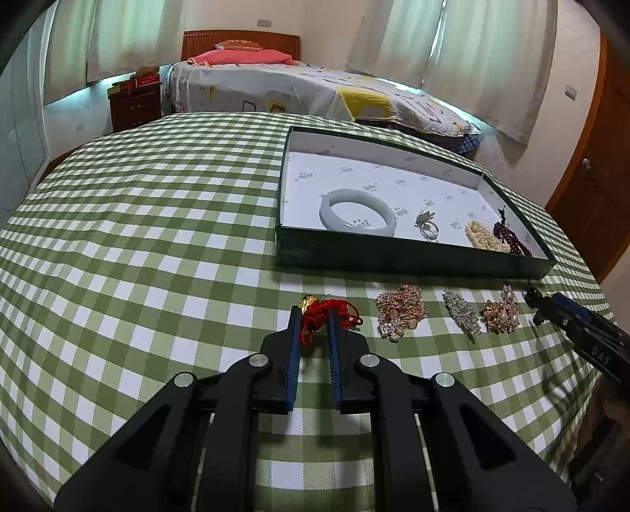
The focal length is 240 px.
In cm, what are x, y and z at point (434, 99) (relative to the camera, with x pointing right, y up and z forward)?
(90.9, 117.9, 140.8)

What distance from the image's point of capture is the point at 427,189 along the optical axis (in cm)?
29.5

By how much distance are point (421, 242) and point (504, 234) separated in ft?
0.609

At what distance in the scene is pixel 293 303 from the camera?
0.145m

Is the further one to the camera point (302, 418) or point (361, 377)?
point (302, 418)

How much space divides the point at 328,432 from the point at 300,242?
0.109 metres

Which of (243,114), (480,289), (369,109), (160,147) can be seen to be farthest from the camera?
(369,109)

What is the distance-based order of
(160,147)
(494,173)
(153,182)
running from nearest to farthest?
(153,182), (160,147), (494,173)

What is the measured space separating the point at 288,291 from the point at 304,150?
222 millimetres

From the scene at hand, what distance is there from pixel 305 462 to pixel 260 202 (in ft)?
0.655

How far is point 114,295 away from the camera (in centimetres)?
12.0

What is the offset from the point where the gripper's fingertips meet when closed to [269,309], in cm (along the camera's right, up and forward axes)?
(-2.7, 0.2, 0.9)

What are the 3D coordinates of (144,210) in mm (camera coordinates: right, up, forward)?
(-158, 40, 181)

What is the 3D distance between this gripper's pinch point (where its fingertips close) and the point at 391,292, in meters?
0.064

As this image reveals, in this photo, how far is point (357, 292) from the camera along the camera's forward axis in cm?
15.9

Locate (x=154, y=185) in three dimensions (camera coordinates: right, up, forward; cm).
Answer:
(-17.2, 7.3, 21.0)

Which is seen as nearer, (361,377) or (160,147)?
(361,377)

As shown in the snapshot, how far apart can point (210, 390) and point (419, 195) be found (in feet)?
0.962

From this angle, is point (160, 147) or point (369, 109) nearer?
point (160, 147)

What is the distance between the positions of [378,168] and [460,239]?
0.482ft

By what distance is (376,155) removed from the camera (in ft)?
1.027

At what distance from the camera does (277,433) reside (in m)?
0.090

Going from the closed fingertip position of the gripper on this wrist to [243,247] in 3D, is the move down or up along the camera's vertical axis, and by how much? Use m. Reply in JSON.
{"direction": "up", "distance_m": 0.039}

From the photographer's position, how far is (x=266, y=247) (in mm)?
175

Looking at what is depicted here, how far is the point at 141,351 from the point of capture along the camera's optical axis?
0.334ft

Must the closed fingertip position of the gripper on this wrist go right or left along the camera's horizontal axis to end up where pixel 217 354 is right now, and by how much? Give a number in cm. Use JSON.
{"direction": "left", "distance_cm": 5.2}

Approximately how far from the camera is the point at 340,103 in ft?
1.681
